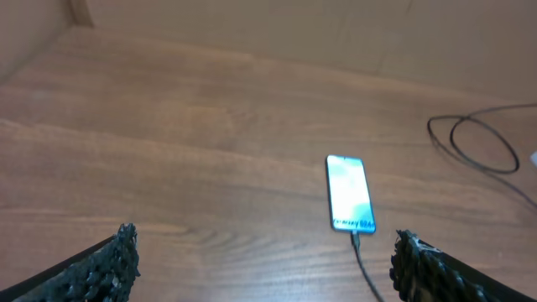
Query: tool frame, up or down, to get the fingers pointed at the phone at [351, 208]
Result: For pointing at the phone at [351, 208], the required vertical shift in the tool frame is down.
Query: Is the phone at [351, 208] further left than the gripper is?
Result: no
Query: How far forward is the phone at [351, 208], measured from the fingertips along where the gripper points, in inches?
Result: Along the tool axis, the phone at [351, 208] sits beyond the tool tip by 12.3 inches.
